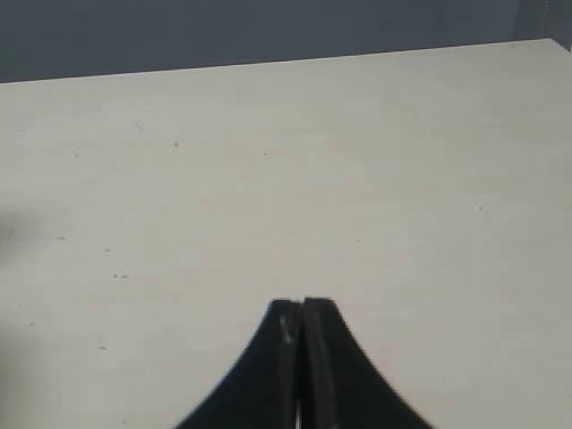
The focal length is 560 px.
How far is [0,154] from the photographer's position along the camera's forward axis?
1.767 ft

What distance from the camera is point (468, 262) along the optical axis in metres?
0.377

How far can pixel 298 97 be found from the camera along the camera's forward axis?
0.593 metres

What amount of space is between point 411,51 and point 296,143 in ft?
0.803

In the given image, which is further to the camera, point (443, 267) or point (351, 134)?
point (351, 134)

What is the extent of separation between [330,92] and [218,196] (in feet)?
0.684

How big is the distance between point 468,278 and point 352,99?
0.273m

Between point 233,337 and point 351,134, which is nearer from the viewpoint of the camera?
point 233,337

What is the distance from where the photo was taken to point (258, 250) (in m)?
0.403

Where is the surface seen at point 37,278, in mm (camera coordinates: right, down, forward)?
(-170, 44, 397)

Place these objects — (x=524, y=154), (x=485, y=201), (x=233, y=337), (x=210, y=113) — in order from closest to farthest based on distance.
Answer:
(x=233, y=337) < (x=485, y=201) < (x=524, y=154) < (x=210, y=113)

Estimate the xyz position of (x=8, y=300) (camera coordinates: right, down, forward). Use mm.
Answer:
(-182, 56, 383)

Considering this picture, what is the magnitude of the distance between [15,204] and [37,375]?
0.614 ft

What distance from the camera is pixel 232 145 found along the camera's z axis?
1.714 feet

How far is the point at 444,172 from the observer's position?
46.3 cm

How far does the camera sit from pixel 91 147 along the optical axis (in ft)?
1.760

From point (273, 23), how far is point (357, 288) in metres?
0.635

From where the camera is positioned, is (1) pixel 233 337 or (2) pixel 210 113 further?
(2) pixel 210 113

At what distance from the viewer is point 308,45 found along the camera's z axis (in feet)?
3.027

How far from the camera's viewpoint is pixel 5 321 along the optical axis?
368mm

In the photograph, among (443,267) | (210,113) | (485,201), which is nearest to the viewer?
(443,267)

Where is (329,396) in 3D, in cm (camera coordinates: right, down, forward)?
(0.6, 2.6, 8.1)

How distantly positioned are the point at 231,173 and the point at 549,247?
256 mm
